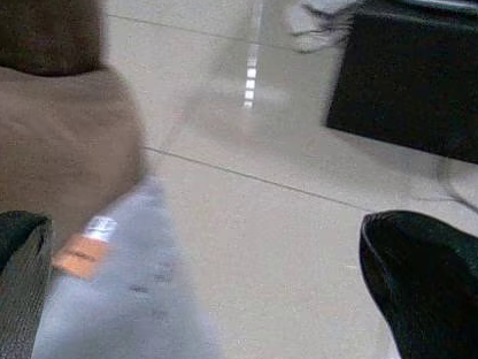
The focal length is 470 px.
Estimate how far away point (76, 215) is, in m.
0.563
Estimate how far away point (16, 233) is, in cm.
8.4
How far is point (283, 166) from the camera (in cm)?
105.7
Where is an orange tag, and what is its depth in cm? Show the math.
Position in the image: (78, 258)
Opposite edges: (71, 273), (87, 237)
Size in the image = √((87 − 71)² + (273 − 237)²) = 39 px
Actual size ≈ 4.5 cm
Depth = focal length × actual size ÷ size in the image = 470 × 4.5 ÷ 39 = 54.2 cm
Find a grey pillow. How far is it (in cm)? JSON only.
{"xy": [124, 352], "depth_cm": 50.0}
